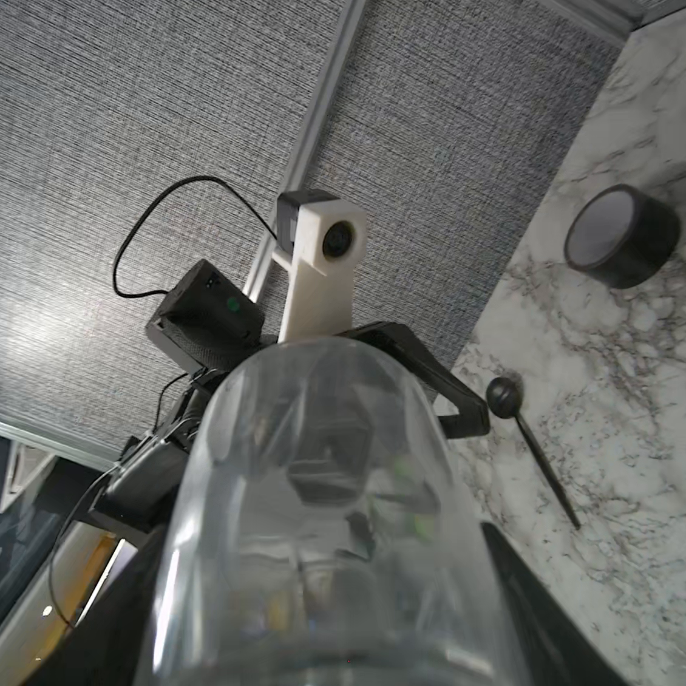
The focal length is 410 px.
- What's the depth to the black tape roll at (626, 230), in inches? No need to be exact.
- Approximately 16 in
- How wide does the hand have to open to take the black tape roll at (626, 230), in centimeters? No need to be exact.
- Approximately 10 cm
